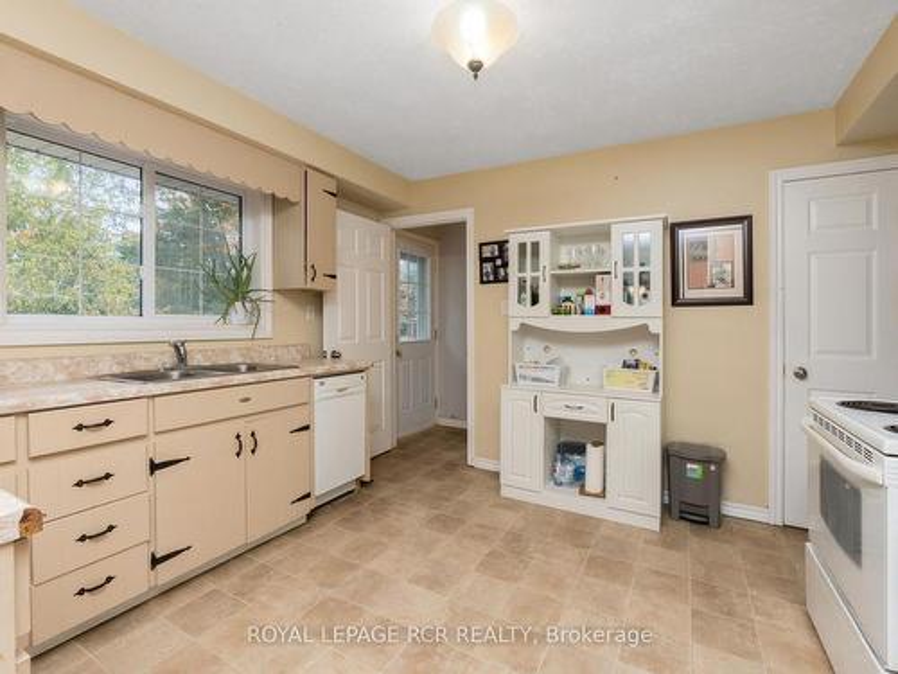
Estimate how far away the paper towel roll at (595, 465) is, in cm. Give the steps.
Opposite edges: (595, 440), (594, 496)
True size ~ 36.1 cm
Size in pixels = sqrt((595 - 594)**2 + (496 - 440)**2) = 56 px
Focal length ~ 430 px
Depth = focal length * true size / size in pixels = 430 * 36.1 / 56 = 277.2 cm
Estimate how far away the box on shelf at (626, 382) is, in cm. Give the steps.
Opposite edges: (603, 378), (656, 381)
True size ~ 34.2 cm
Size in pixels = sqrt((656 - 603)**2 + (381 - 378)**2) = 53 px
Depth = focal length * true size / size in pixels = 430 * 34.2 / 53 = 277.5 cm
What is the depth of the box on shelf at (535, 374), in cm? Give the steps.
Opposite edges: (514, 372), (562, 376)
True size ~ 34.0 cm
Size in pixels = sqrt((562 - 514)**2 + (376 - 372)**2) = 48 px
Depth = focal length * true size / size in pixels = 430 * 34.0 / 48 = 304.6 cm
